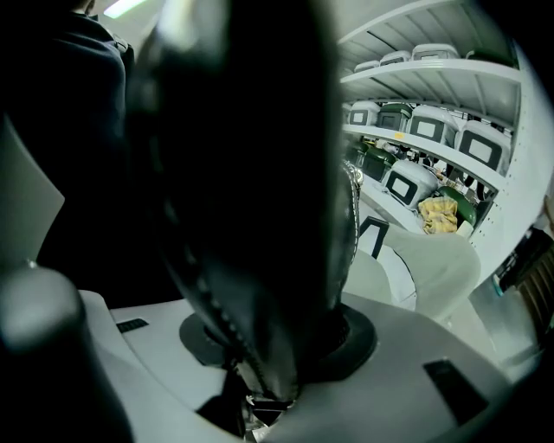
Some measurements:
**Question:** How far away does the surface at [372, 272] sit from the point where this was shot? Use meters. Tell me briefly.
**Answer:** In this image, the depth of the surface at [372, 272] is roughly 0.521 meters.

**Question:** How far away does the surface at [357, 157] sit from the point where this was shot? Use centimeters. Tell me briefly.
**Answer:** In camera coordinates, the surface at [357, 157] has a depth of 112.5 centimeters.

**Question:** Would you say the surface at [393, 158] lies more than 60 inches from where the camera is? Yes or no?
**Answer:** No

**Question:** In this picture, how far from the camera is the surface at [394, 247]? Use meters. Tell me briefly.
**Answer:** Along the camera's viewing axis, the surface at [394, 247] is 0.503 meters out.

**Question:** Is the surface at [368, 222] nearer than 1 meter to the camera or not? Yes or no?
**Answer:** Yes

